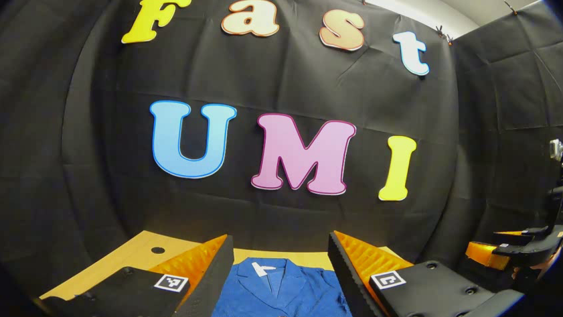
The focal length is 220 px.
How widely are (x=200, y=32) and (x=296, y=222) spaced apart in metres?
0.957

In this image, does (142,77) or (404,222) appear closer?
(142,77)

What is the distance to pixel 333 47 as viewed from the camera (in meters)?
0.739

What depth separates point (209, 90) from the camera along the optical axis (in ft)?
2.351

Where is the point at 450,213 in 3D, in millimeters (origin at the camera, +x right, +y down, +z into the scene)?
(855, 333, 799)

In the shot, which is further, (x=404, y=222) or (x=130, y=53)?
(x=404, y=222)

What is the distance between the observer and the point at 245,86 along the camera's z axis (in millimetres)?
729

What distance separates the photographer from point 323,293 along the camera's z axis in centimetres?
53.2

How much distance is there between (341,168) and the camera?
78.8 cm

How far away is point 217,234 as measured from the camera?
801mm

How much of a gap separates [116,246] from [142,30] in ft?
3.880

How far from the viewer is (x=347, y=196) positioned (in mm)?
807

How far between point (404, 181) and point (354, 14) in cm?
88.7

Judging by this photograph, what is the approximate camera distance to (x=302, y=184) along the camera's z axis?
2.608ft

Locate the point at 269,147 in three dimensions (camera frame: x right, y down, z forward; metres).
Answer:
(-0.043, -0.043, 0.761)

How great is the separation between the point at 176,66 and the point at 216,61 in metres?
0.165

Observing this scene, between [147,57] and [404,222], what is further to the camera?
[404,222]

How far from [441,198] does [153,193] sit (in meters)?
1.328

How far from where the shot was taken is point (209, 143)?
741 millimetres

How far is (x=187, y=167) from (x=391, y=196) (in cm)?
83.1

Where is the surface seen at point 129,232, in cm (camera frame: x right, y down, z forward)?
(-72.4, 42.3, 78.3)
